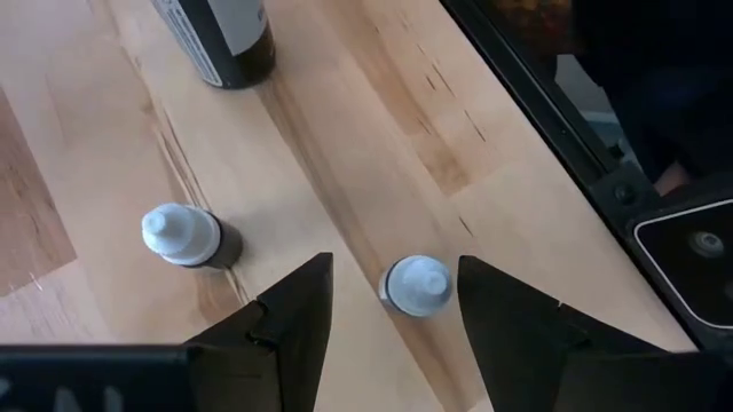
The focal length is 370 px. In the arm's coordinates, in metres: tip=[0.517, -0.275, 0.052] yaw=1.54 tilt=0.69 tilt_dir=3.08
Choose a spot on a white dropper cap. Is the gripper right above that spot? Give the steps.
White dropper cap: at (181, 232)
Going straight down, the gripper lands at: (403, 273)
Error right in the picture ≈ -0.060 m
Error up in the picture ≈ 0.008 m
Picture right, in the arm's axes = (cos(yaw), sin(yaw)) = (cos(1.54), sin(1.54)) = (0.031, 1.000)
Picture up, in the arm's axes = (-sin(yaw), cos(yaw)) = (-1.000, 0.031)
Move = error right × picture right + error up × picture up = -0.060 × (0.031, 1.000) + 0.008 × (-1.000, 0.031) = (-0.010, -0.060) m
Goal = tip + move = (0.517, -0.275) + (-0.010, -0.060) = (0.507, -0.335) m
Distance to move = √((-0.010)² + (-0.060)²) = 0.061 m
Lined up (within 0.02 m)? 0.061 ≥ 0.02, so no
